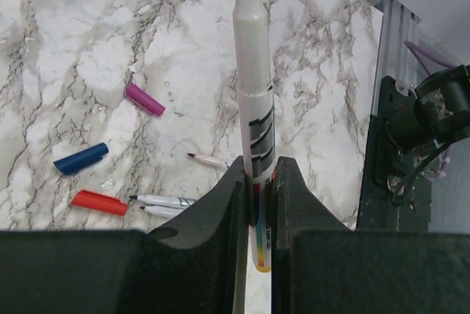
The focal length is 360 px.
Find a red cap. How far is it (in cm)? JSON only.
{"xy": [87, 199], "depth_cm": 29.0}
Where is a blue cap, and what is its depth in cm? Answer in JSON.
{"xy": [69, 166], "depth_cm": 29.3}
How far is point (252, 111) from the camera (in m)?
0.10
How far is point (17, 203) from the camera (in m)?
0.27
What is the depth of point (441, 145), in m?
0.49
